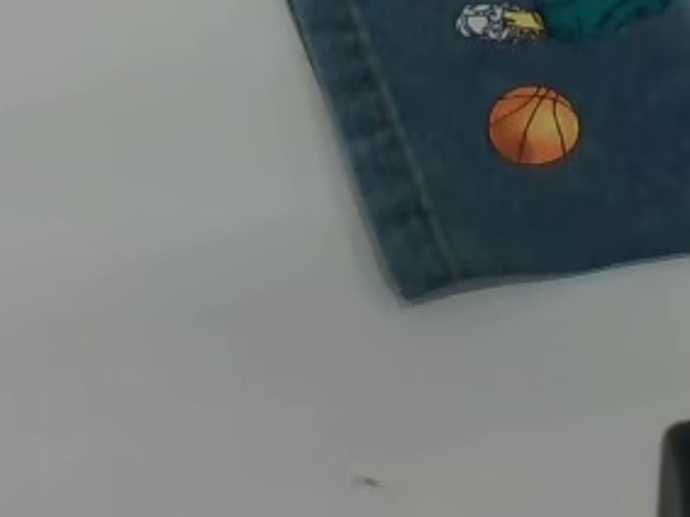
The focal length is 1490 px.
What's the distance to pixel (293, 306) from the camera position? From the viewpoint of this photo, pixel (293, 306) is 0.422 meters away.
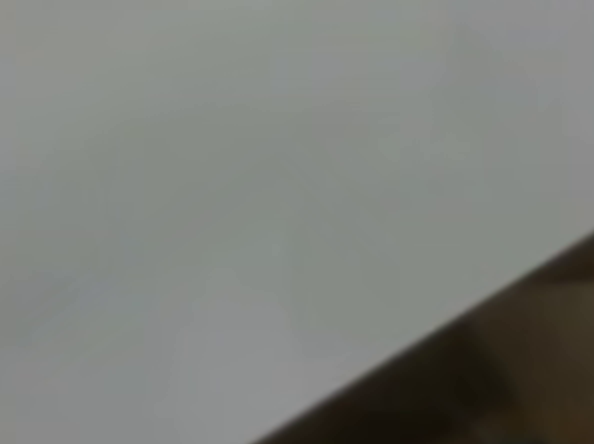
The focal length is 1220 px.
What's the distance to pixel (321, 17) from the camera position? From the viewpoint of this photo, pixel (321, 17) is 0.459 meters away.
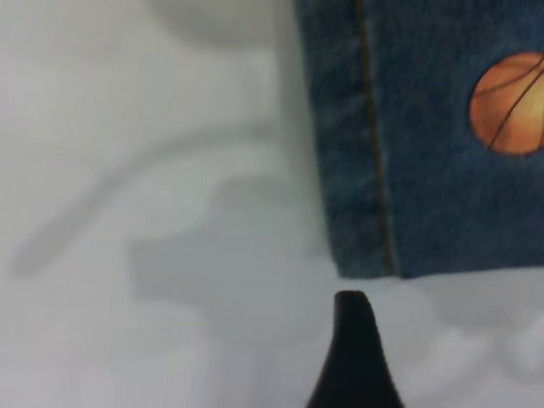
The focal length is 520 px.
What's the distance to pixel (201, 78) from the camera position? From the viewpoint of this photo, pixel (201, 78) is 0.156 meters away.
